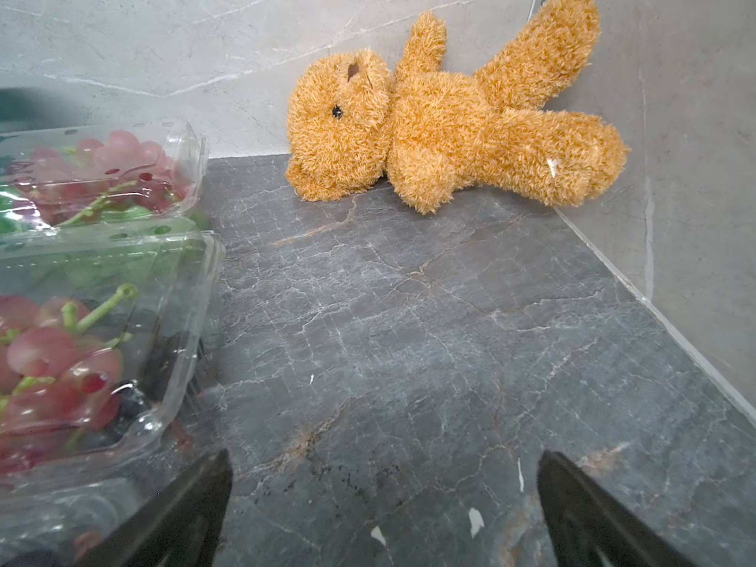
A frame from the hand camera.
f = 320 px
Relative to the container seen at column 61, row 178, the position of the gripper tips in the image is lower.
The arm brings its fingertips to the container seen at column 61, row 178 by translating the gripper 0.213 m left, 0.054 m up and 0.147 m forward.
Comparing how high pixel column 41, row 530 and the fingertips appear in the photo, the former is lower.
